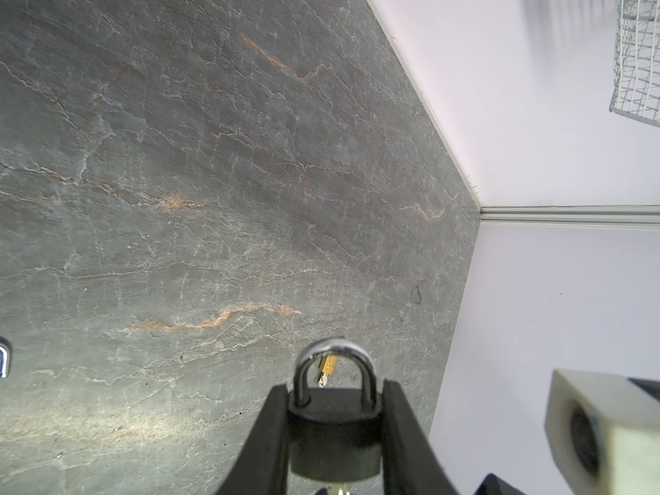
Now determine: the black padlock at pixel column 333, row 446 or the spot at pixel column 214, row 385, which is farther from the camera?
spot at pixel column 214, row 385
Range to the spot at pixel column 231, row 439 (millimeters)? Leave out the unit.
301
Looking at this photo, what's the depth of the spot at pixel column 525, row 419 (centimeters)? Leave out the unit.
59.2
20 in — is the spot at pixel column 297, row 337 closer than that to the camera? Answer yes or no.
Yes
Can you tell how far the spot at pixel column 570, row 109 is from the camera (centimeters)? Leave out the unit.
46.8
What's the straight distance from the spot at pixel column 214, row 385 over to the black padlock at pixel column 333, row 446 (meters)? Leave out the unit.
0.247
